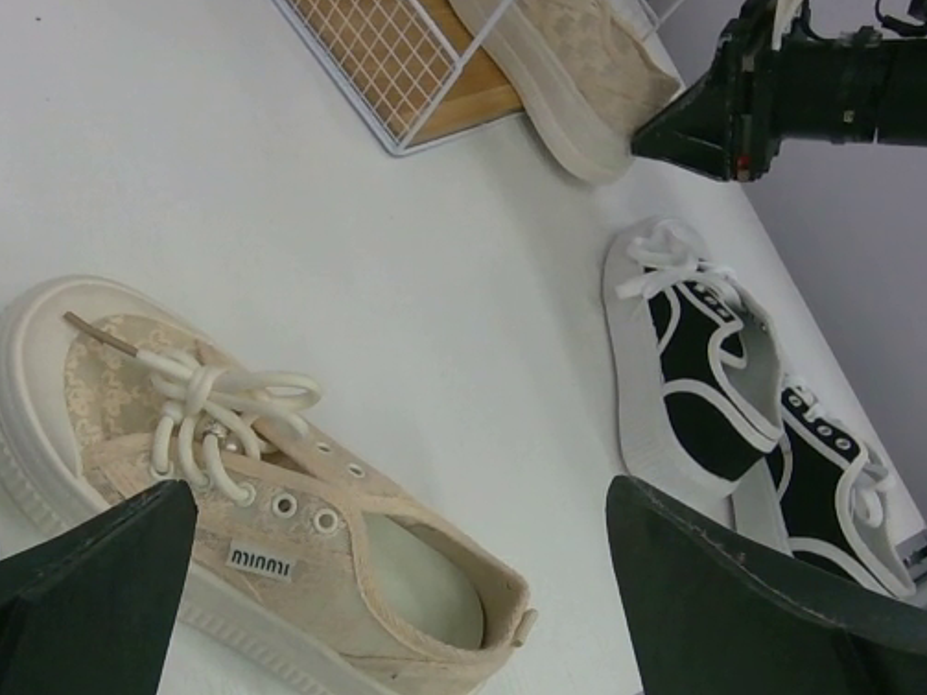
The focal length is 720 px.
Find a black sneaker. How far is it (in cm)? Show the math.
Location: (697, 356)
Edge pixels: (616, 369), (777, 351)
Size in the image = sqrt((777 - 616)^2 + (369 - 351)^2) = 162 px
Real size: about 10.2 cm
Distance = focal length * real size / size in the image = 720 * 10.2 / 162 = 45.3 cm
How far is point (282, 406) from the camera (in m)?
0.26
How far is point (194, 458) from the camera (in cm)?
26.2
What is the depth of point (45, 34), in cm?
38.0
